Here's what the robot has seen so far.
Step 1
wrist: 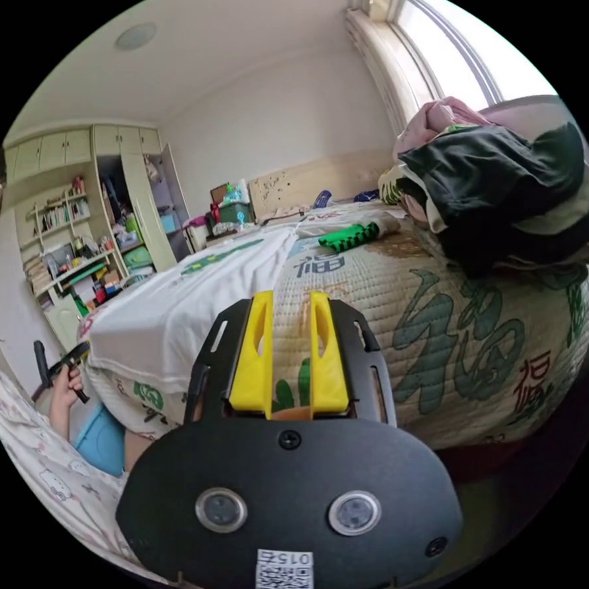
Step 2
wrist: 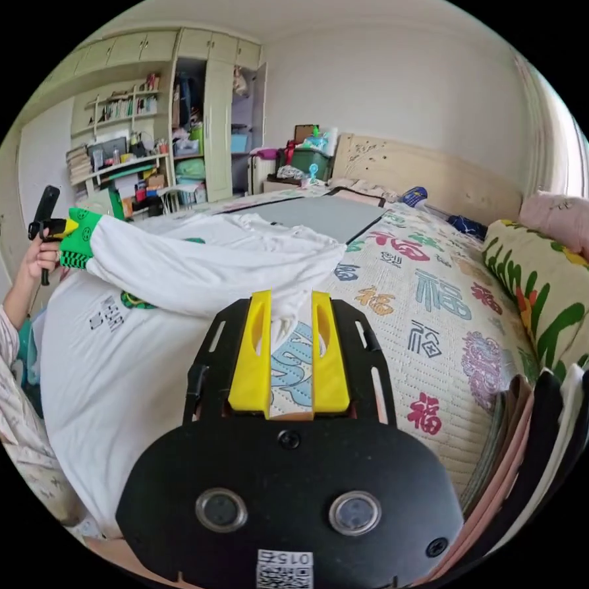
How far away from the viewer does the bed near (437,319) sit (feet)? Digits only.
1.1
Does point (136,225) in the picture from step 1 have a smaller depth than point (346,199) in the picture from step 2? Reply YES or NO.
NO.
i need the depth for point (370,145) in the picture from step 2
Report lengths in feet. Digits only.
6.2
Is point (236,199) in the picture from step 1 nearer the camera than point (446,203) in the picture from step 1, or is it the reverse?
point (446,203) in the picture from step 1
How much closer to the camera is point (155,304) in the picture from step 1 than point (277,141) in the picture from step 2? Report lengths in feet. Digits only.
7.2
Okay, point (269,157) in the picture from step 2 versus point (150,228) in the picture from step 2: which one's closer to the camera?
point (150,228) in the picture from step 2
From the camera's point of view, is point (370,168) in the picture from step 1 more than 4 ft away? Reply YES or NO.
YES.
